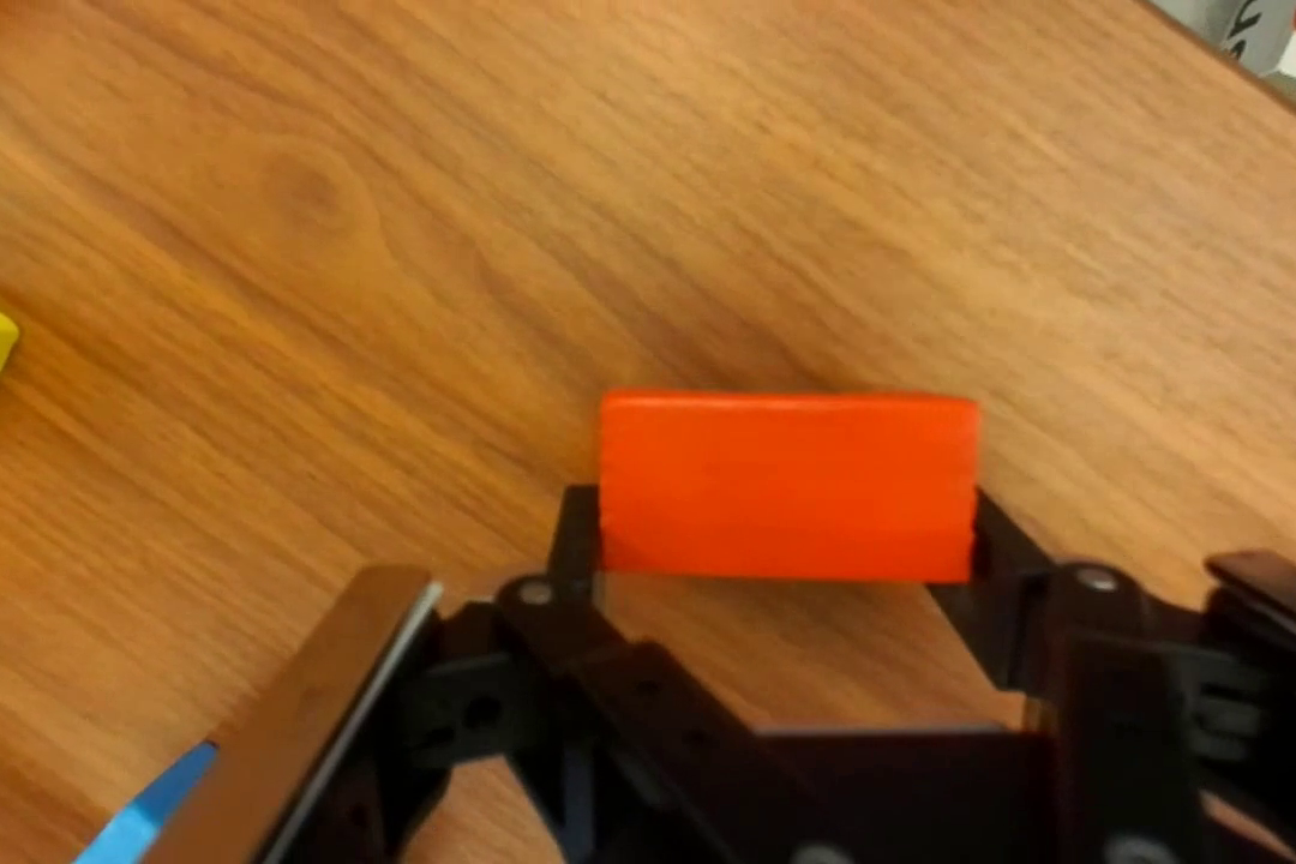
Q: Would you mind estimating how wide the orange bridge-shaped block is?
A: 31 millimeters.
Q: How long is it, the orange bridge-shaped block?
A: 62 millimeters.
